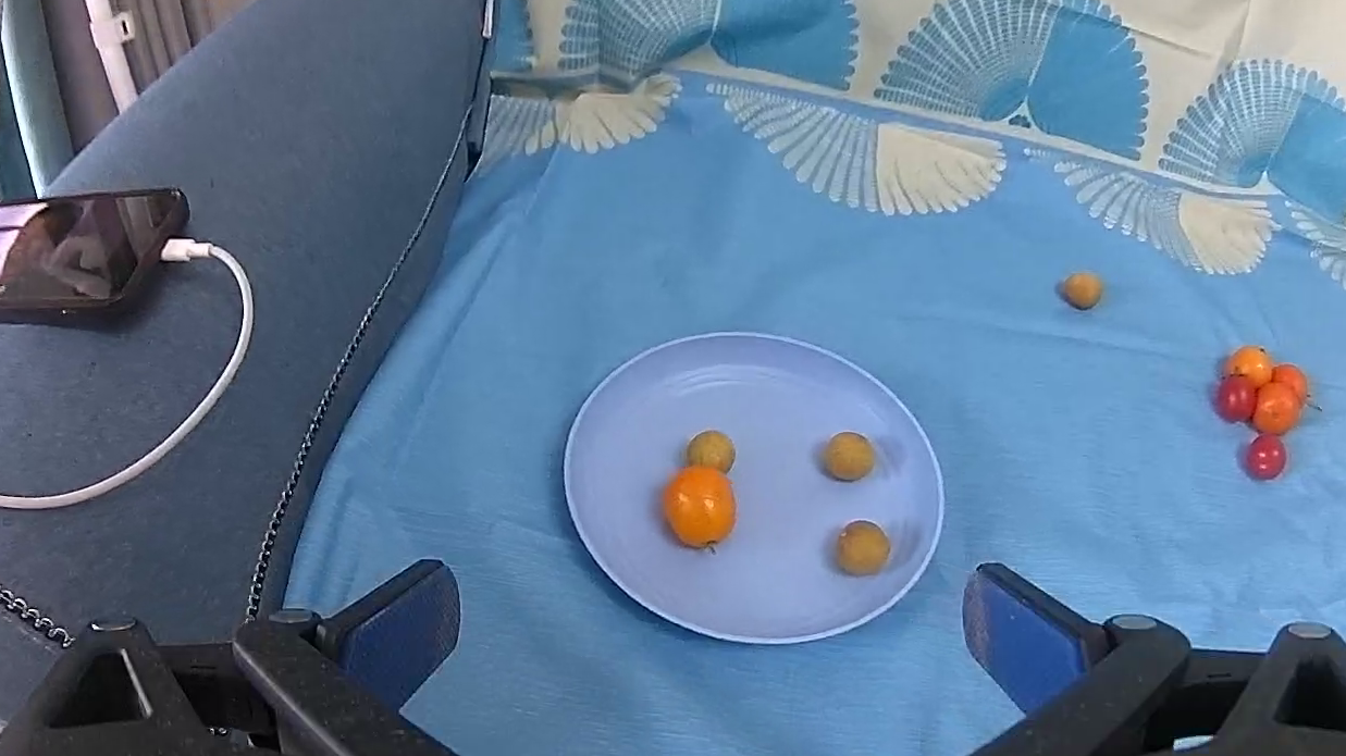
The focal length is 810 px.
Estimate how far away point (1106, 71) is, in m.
0.652
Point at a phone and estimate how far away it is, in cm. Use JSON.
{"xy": [49, 257], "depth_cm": 25.5}
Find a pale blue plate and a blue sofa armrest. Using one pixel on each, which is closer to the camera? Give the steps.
Pale blue plate: pixel (879, 410), depth ≈ 45.1 cm
Blue sofa armrest: pixel (303, 138), depth ≈ 38.7 cm
Comparison: 38.7 < 45.1
Closer to the camera: blue sofa armrest
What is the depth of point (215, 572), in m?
0.281
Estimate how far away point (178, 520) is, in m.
0.260
